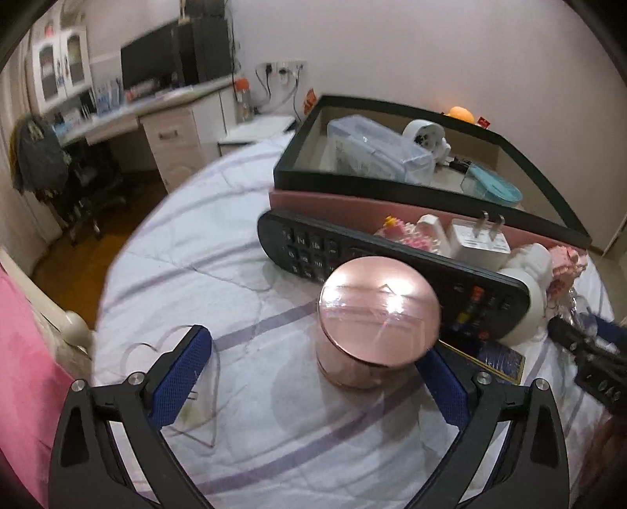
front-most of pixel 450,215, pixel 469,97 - pixel 450,215
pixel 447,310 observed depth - 9.4 centimeters
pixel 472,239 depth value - 10.9 centimeters
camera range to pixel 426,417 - 8.8 centimeters
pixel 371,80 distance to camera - 97.5 centimeters
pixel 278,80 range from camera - 104.4 centimeters
